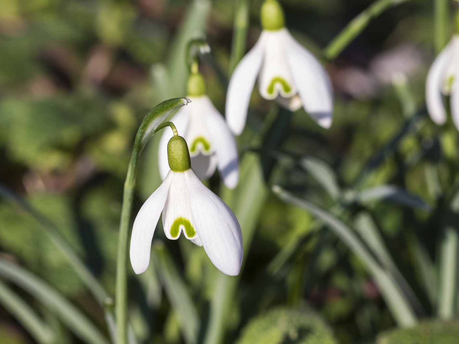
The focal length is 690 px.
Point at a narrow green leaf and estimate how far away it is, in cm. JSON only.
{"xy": [364, 256], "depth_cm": 19.3}
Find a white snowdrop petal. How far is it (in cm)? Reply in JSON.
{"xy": [216, 226], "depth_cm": 13.4}
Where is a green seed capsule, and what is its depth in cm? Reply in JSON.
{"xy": [178, 154], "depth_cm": 13.5}
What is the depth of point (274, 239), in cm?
27.4
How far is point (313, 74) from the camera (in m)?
0.17
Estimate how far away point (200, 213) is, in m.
0.14
